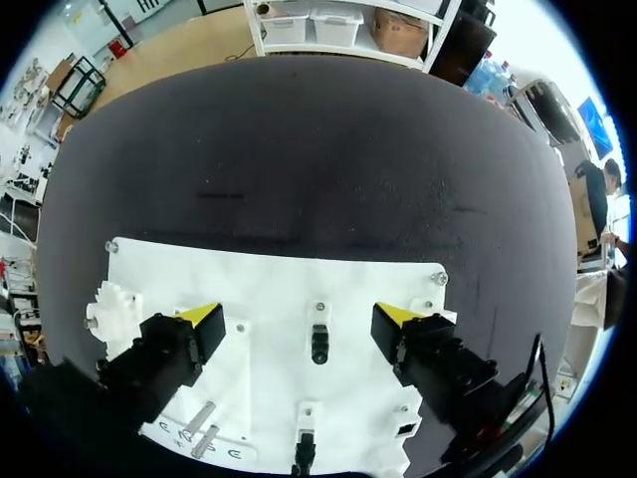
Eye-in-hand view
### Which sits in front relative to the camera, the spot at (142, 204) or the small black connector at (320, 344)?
The small black connector at (320, 344) is nearer.

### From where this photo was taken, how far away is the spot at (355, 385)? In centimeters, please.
11.8 cm.

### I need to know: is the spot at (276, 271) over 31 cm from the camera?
Nope

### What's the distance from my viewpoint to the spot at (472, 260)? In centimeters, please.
13.8 cm from the camera.

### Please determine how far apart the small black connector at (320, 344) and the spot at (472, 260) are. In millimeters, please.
The distance is about 145 mm.

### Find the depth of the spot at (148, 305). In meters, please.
The spot at (148, 305) sits about 0.128 m away.

